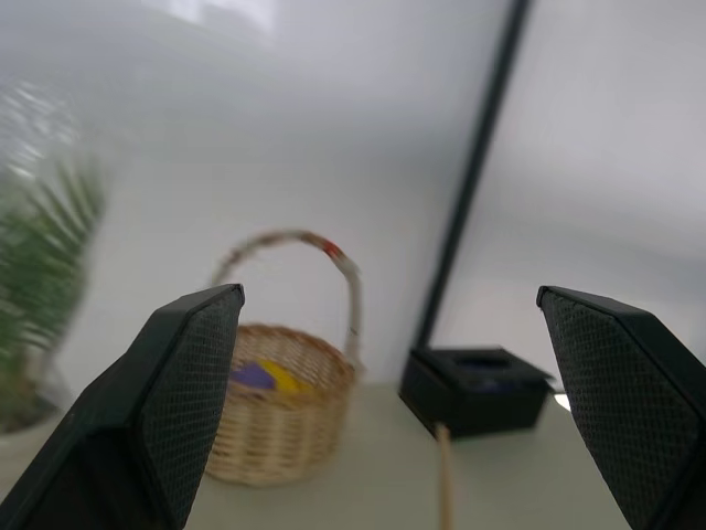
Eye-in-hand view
Q1. Tell me the distance from the camera to the surface at (172, 508).
A1. Around 6.5 cm.

Q2. For the surface at (410, 368) and the surface at (282, 350), whose distance to the camera is larger?
A2. The surface at (410, 368).

Q3. What is the depth value of the surface at (617, 306)?
A3. Around 8.1 cm.

Q4. What's the distance to the surface at (410, 405) from the camera position?
A4. Around 68.3 cm.

Q5. From the camera, how far is the surface at (282, 448)?
A5. Around 45.0 cm.

Q6. How far is the surface at (617, 306) to the surface at (172, 508)?
A6. Around 8.4 cm.

